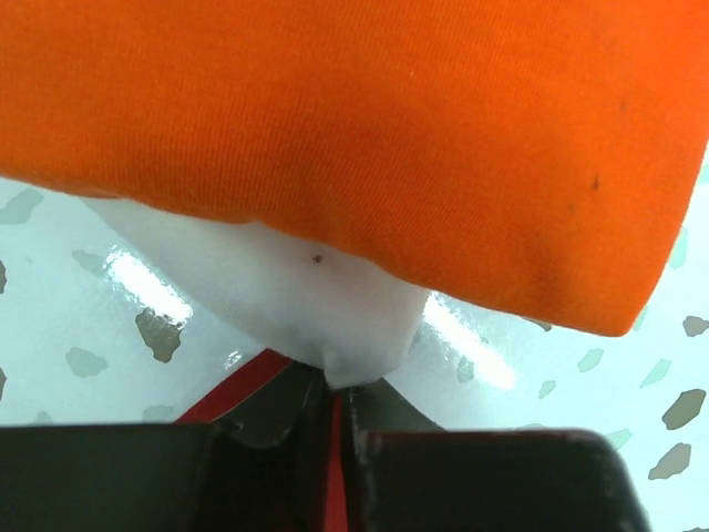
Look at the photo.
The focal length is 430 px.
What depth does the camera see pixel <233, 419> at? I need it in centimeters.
7.6
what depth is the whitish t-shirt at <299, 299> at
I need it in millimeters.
97
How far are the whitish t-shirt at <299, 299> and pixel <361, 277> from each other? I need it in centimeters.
1.5
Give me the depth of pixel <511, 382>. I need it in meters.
0.162
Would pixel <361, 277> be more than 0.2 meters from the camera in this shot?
No.
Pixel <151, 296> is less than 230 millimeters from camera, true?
Yes.
